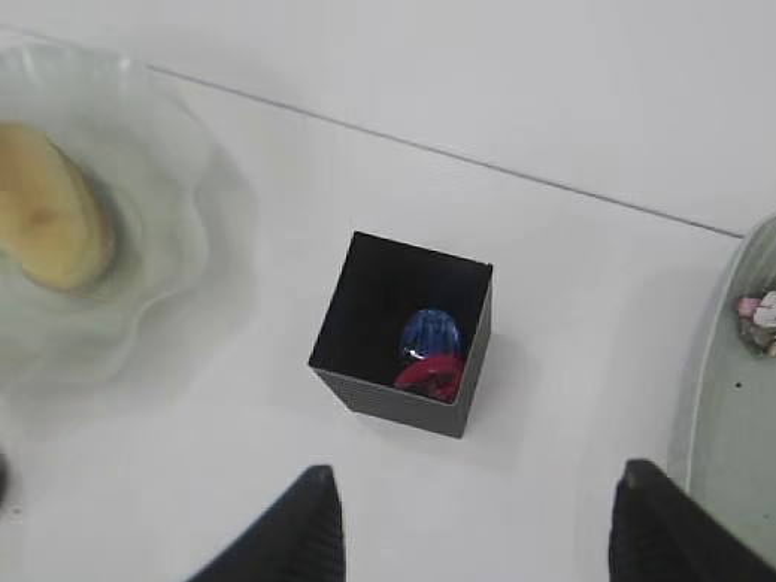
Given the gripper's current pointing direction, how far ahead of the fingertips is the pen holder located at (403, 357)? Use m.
About 0.294 m, forward only.
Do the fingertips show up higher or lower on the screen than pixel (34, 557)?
The fingertips are higher in the frame.
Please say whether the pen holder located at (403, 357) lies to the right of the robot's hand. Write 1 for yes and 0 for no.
0
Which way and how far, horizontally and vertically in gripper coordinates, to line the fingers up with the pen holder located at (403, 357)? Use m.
You'd move 0.036 m left and 0.123 m down.
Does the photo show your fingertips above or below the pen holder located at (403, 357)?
In the photo, the fingertips are below the pen holder located at (403, 357).
